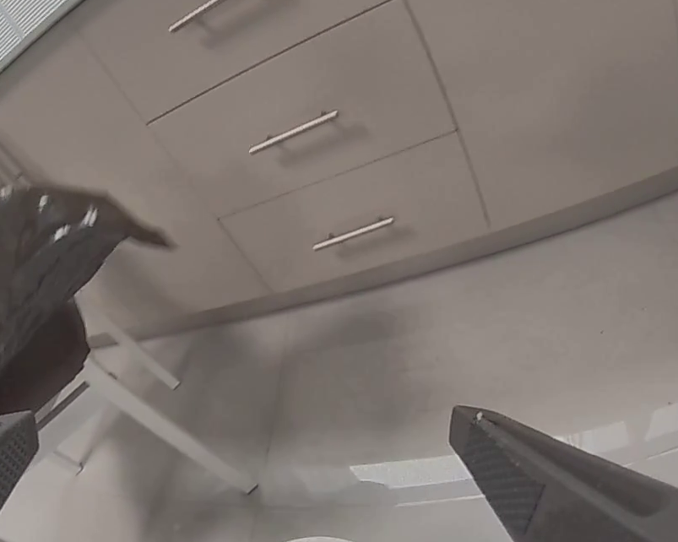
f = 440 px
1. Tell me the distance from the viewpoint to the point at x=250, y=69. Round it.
Approx. 23 inches
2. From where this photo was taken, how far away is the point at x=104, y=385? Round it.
Approx. 20 inches
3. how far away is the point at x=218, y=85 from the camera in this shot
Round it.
Approx. 23 inches
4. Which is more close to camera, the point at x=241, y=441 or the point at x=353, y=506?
The point at x=353, y=506
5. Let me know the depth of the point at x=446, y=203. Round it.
Approx. 29 inches
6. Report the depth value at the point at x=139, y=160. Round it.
Approx. 27 inches
